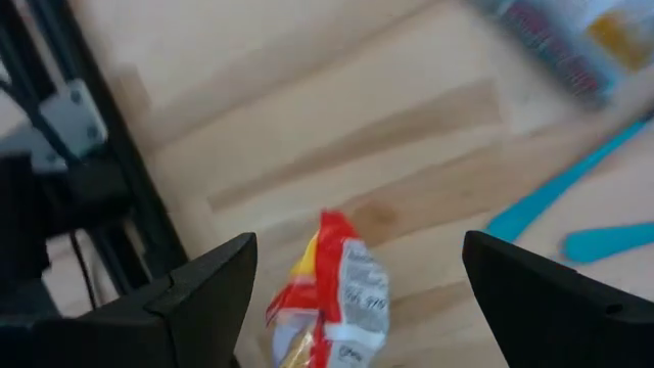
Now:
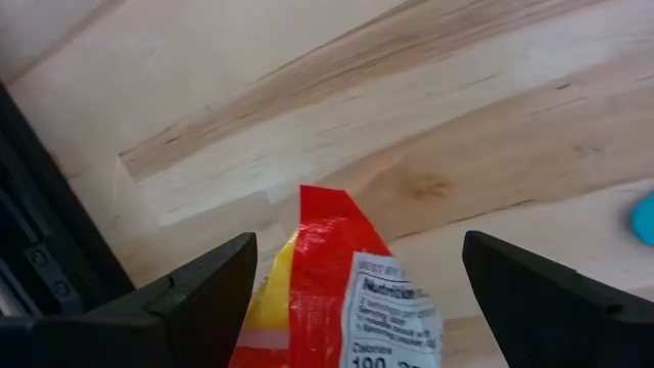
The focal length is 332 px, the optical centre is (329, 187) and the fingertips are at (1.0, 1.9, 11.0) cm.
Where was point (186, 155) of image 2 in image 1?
[247, 198]
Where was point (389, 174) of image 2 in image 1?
[364, 208]
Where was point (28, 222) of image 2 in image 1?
[143, 241]
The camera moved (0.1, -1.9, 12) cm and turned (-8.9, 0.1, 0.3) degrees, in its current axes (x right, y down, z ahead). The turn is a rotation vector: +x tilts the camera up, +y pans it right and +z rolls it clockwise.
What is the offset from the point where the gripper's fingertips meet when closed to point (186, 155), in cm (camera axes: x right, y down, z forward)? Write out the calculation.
Match in image 1: (247, 198)
Lens distortion: small
With the camera's turn undone = (247, 198) rotated by (8.9, -0.1, -0.3) degrees = (246, 147)
Shift in x = 246 - 186 = 60 px
Pixels from centre = 246 - 329 = -83 px
Depth = (focal length * move right - pixels from centre * move ahead) / shift = (332 * 0.1 - (-83) * 12) / 60 = (33.2 - (-996)) / 60 = 1029.2 / 60 = 17.2 cm
Right of the camera = (x - centre x) * depth / focal length = (186 - 329) * 17.2 / 332 = -7.4 cm
Down from the camera = (y - centre y) * depth / focal length = (155 - 187) * 17.2 / 332 = -1.7 cm
Offset = (right, down, depth) - fingertips = (-7.4, -1.7, 17.2) - (1.0, 1.9, 11.0) = (-8.4, -3.6, 6.2) cm
Between the fingers? no
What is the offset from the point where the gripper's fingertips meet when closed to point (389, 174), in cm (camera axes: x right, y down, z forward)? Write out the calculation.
Match in image 1: (364, 208)
Lens distortion: small
With the camera's turn undone = (364, 208) rotated by (8.9, -0.1, -0.3) degrees = (363, 156)
Shift in x = 363 - 389 = -26 px
Pixels from centre = 363 - 329 = 34 px
Depth = (focal length * move right - pixels from centre * move ahead) / shift = (332 * 0.1 - 34 * 12) / (-26) = (33.2 - 408) / (-26) = -374.8 / (-26) = 14.4 cm
Right of the camera = (x - centre x) * depth / focal length = (389 - 329) * 14.4 / 332 = 2.6 cm
Down from the camera = (y - centre y) * depth / focal length = (174 - 187) * 14.4 / 332 = -0.6 cm
Offset = (right, down, depth) - fingertips = (2.6, -0.6, 14.4) - (1.0, 1.9, 11.0) = (1.6, -2.5, 3.4) cm
Between the fingers? no
